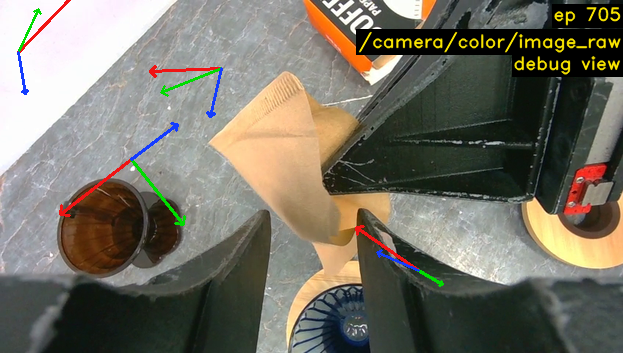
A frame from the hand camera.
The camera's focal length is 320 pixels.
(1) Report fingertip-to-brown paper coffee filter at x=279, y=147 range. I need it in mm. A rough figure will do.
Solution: 40 mm
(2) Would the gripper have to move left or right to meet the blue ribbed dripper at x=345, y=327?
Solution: right
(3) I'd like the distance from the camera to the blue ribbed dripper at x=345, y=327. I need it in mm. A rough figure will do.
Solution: 284 mm
